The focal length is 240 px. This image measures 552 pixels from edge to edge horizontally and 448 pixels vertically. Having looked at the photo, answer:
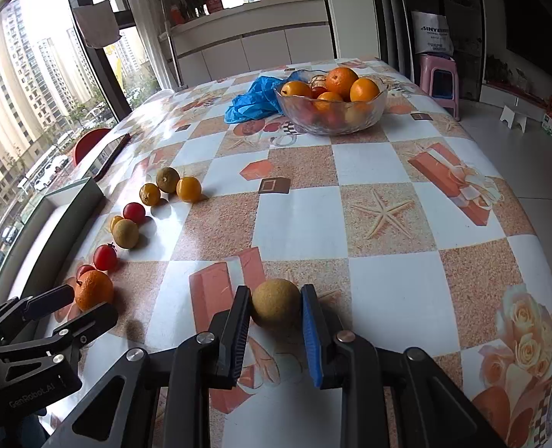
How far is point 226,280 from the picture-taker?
0.147 m

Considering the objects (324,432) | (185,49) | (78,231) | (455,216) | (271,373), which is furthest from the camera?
(185,49)

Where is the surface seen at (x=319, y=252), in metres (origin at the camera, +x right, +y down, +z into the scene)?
(0.027, 0.018, 0.147)

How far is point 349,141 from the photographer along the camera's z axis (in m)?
0.225

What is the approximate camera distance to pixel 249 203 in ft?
0.619

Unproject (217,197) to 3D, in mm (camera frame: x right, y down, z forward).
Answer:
(-52, -24, 203)

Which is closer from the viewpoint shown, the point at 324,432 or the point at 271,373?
the point at 324,432

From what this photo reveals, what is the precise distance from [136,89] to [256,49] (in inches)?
35.25

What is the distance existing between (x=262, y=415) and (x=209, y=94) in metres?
0.562

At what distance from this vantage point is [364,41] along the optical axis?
1026 mm

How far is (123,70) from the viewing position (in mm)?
1103

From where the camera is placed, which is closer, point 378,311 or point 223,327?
point 223,327

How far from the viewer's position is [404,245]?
0.136m

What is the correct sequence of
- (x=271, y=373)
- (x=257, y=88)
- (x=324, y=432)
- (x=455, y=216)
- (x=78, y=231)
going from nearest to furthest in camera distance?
(x=324, y=432) < (x=271, y=373) < (x=455, y=216) < (x=78, y=231) < (x=257, y=88)

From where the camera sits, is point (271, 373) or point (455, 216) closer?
point (271, 373)

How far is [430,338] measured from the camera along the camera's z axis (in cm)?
9.5

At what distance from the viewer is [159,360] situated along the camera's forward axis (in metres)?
0.065

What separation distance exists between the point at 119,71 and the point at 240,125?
1492 millimetres

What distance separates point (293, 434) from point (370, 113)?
258 mm

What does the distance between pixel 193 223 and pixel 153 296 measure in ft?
0.227

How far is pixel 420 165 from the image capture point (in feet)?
0.589

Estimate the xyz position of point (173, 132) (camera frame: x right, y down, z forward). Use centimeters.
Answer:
(-17.2, -15.6, 34.8)

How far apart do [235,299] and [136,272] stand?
0.115 m
